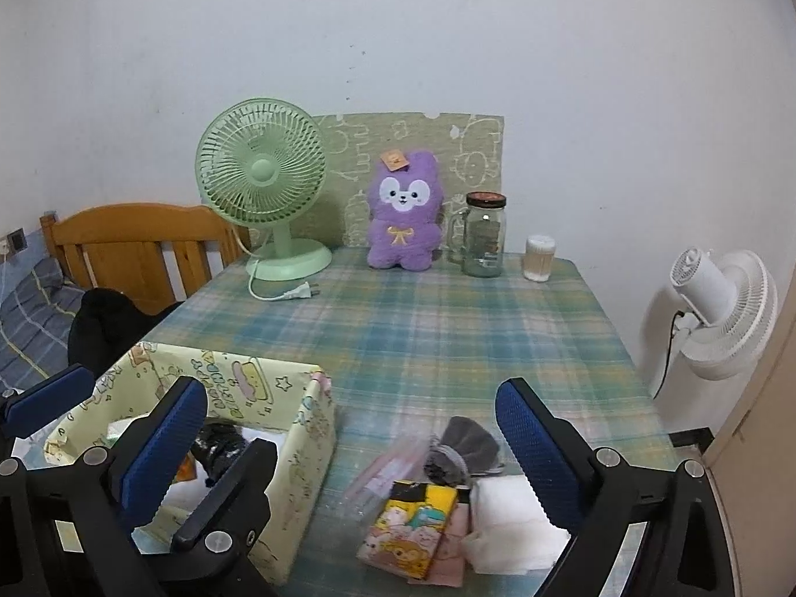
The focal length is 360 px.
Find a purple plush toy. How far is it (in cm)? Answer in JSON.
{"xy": [406, 198], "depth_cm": 61.8}
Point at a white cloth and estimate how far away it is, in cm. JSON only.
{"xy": [512, 538], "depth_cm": 17.6}
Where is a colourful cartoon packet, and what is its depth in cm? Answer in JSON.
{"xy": [403, 541], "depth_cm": 19.5}
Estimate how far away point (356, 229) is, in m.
0.757
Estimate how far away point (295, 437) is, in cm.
21.3
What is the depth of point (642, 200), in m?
0.558
